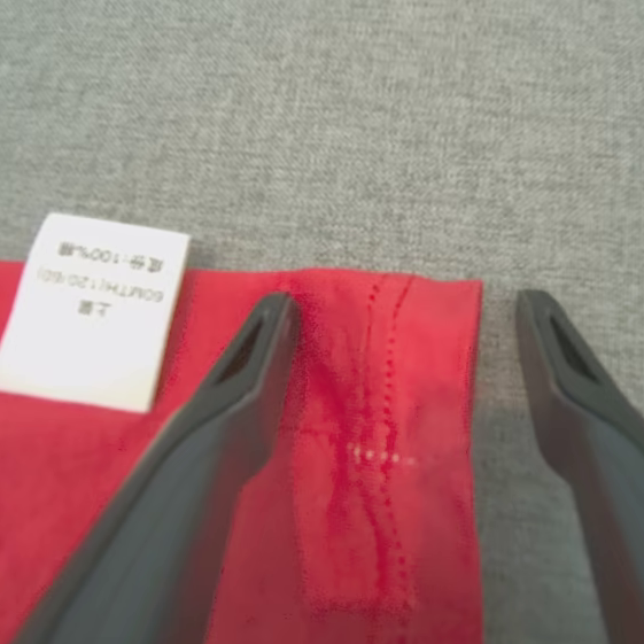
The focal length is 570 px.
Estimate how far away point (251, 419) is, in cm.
8.0
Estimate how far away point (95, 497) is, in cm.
9.5
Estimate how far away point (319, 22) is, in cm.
12.5
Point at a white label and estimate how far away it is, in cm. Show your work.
Pixel: (79, 354)
Edge pixels: (69, 400), (108, 222)
Apparent size = √((108 - 69)² + (400 - 222)²) = 182 px
True size ≈ 3.1 cm
Depth = focal length · true size / apparent size = 570 · 3.1 / 182 = 9.7 cm
